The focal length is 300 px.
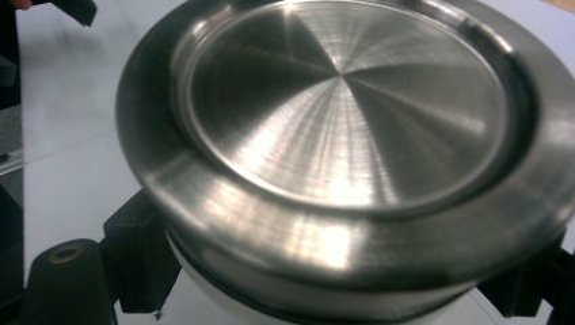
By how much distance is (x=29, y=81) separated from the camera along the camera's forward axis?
26.2cm

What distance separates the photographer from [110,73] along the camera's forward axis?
0.876 ft

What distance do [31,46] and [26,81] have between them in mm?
58

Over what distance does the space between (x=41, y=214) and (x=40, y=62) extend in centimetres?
17.8

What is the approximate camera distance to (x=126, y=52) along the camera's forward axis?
0.939 feet

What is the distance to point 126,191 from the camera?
0.19m

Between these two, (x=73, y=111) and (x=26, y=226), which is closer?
(x=26, y=226)

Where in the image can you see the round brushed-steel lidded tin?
(346, 136)

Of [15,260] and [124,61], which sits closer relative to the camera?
[15,260]

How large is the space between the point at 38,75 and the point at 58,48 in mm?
42

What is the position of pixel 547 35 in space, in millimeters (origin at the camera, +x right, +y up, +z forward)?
(252, 123, 284)

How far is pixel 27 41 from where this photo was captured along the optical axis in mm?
300

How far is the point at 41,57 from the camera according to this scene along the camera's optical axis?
283 millimetres

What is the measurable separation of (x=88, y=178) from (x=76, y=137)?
0.04 meters

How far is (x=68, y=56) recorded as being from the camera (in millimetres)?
284

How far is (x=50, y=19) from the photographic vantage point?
32.3 cm

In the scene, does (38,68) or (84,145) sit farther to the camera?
(38,68)

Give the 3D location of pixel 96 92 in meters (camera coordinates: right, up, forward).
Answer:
(-0.163, 0.060, 0.252)
